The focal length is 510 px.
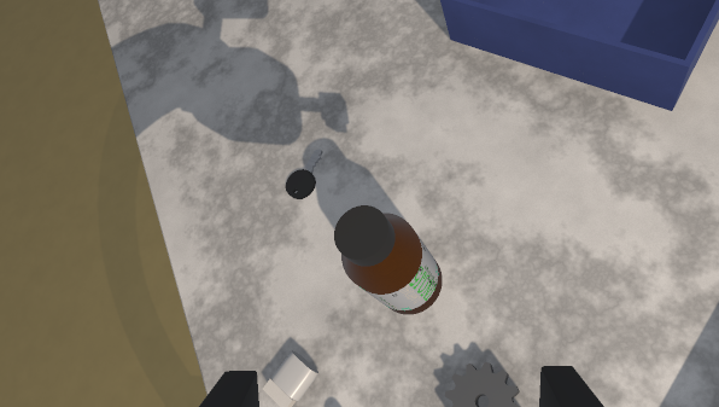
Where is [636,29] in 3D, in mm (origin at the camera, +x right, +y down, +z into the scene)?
(212, -133, 369)

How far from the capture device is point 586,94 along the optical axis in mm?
366

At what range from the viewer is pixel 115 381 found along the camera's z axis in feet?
4.287

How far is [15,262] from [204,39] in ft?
4.538

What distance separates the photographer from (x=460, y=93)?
40.3 centimetres

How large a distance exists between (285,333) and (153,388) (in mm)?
1044

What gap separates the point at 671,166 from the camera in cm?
32.6

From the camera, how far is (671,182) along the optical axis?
1.055 ft

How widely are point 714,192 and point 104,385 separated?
4.549ft

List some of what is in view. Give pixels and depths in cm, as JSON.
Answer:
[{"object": "key", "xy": [303, 179], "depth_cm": 41.7}, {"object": "plug", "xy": [291, 381], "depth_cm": 34.4}, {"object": "bottle", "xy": [387, 260], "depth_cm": 27.3}]

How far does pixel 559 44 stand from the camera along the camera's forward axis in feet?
1.144

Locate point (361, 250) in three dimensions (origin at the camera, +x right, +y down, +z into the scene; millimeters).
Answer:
(2, 24, 263)

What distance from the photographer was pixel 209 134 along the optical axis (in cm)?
47.6

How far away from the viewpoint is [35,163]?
1.723 m

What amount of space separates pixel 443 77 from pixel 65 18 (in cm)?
205.3
